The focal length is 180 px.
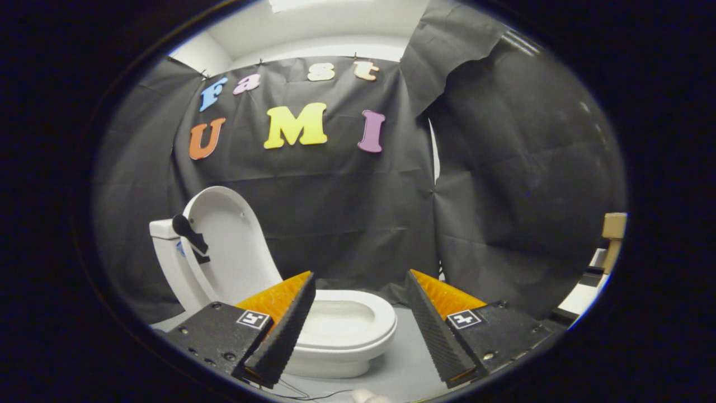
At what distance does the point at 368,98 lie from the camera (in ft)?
3.321

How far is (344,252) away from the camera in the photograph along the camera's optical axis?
106.4 centimetres

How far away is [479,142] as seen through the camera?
1.913 ft

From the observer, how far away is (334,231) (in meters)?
1.049

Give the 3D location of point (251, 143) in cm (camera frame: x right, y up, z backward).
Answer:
(-70.1, 44.0, -90.8)

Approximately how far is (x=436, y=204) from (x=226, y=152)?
1361mm

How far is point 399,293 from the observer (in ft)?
3.329

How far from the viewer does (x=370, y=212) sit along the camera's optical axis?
3.507 ft

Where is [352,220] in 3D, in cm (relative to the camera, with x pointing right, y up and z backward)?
(-6.5, -10.9, -106.0)

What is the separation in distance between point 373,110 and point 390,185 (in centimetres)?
58.0

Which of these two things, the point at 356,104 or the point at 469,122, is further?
the point at 356,104

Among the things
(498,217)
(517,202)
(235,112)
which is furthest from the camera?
(235,112)

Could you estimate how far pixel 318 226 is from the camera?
103.1 cm

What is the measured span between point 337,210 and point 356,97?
859 mm

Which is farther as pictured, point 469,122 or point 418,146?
point 418,146

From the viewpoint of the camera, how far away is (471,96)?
0.519m

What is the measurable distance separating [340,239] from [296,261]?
332mm
